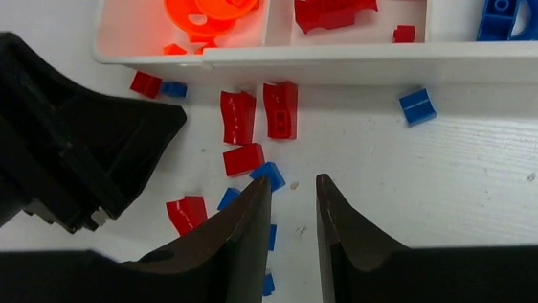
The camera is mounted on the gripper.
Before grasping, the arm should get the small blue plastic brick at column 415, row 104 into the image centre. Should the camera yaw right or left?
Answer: right
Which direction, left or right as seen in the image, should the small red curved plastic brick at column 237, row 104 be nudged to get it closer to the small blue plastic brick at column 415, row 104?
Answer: right
